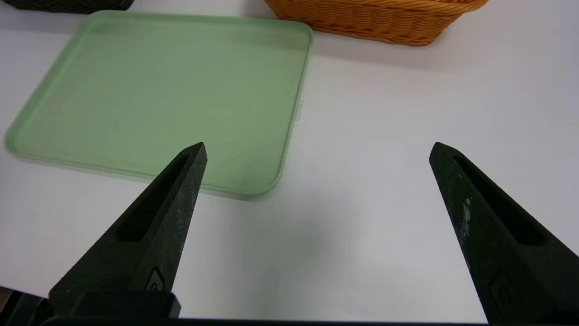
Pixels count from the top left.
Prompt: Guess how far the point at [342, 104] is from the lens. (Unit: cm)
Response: 36.5

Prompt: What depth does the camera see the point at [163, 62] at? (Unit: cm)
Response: 42.4

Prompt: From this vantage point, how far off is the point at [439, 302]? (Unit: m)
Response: 0.265

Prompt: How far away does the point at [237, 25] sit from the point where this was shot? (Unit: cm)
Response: 43.9

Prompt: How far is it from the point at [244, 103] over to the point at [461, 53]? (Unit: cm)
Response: 29.0

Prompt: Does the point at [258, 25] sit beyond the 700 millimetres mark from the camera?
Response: nope

